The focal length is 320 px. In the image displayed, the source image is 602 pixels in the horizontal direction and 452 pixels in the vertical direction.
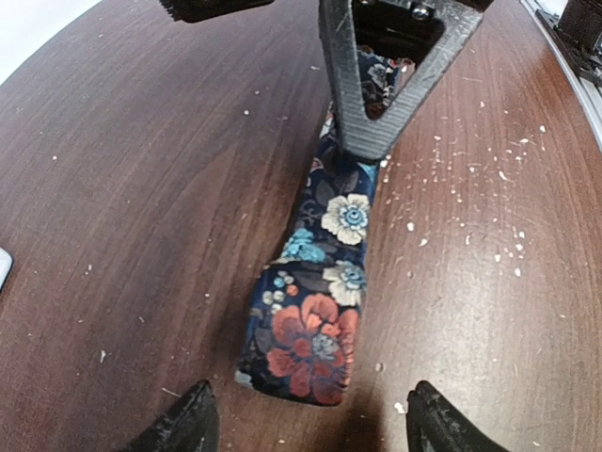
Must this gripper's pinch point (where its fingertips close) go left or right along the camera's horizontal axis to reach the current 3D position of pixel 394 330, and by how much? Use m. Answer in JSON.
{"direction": "right", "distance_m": 0.034}

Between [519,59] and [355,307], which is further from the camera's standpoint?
[519,59]

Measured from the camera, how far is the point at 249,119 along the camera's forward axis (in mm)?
184

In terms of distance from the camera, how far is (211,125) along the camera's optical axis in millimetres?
183

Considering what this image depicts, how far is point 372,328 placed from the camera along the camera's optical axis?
4.93 inches

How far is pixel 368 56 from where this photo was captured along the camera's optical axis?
19.3 centimetres

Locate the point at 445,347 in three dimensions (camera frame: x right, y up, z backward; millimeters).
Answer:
(58, -47, -120)

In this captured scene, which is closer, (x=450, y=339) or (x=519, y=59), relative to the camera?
(x=450, y=339)

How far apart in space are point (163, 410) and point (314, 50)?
25.6 cm

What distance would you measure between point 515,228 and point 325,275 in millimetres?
121

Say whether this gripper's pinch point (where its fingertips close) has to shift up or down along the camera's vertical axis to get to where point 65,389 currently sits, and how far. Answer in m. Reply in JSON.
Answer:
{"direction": "down", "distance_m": 0.021}

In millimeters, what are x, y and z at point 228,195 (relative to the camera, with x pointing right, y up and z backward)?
(-41, 20, -157)

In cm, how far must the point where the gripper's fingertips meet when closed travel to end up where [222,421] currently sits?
4.3

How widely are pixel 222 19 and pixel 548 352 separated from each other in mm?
374

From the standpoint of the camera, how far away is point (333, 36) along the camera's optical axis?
9.9 cm

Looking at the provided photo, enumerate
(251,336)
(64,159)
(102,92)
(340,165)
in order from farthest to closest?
(102,92) → (64,159) → (340,165) → (251,336)

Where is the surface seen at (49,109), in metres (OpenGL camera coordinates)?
(-0.243, 0.118, -0.212)

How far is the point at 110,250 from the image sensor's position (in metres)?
0.143

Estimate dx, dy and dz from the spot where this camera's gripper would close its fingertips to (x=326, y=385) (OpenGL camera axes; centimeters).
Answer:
(0.4, 0.9, 0.8)

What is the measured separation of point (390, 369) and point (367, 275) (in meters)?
0.042

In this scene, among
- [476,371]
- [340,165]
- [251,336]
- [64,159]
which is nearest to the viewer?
[251,336]

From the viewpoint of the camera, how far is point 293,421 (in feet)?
0.354

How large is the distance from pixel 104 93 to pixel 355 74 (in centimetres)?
22.7

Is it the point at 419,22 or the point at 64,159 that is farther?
the point at 64,159

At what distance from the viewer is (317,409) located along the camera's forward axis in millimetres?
110

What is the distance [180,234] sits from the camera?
0.147m

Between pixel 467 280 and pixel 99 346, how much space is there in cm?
17.5
